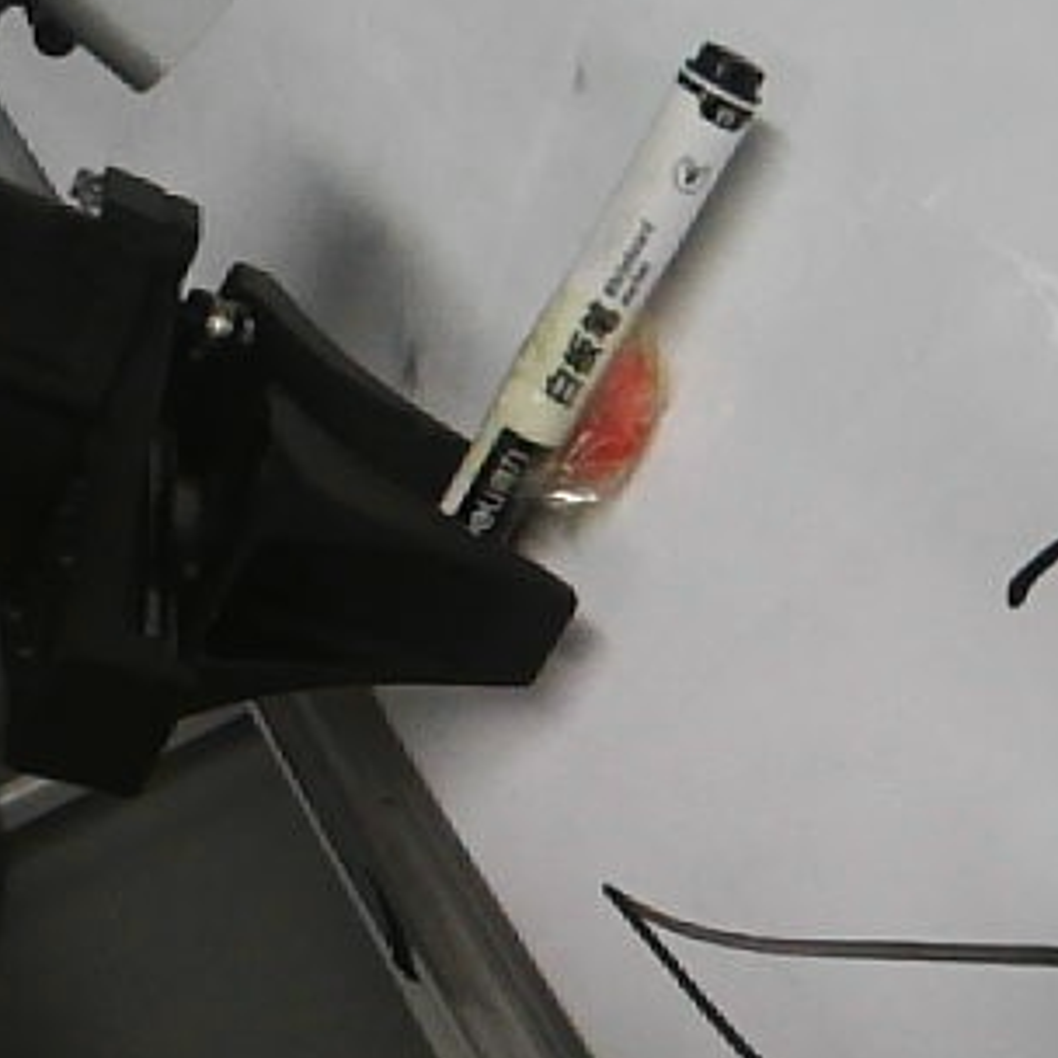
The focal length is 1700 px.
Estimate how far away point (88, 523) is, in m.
0.249
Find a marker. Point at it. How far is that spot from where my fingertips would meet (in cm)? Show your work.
Where the fingertips would meet: at (646, 788), depth ≈ 11.7 cm
Marker: at (635, 241), depth ≈ 31.1 cm
Ahead = object depth − fingertip depth = 31.1 − 11.7 = 19.4 cm
Right of the fingertips ≈ -0.1 cm
Down from the fingertips ≈ -4.7 cm
Straight-line distance = √(ahead² + right² + down²) = √(19.4² + (-0.1)² + (-4.7)²) = 20.0 cm
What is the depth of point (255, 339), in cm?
31.5
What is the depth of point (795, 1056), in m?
0.277
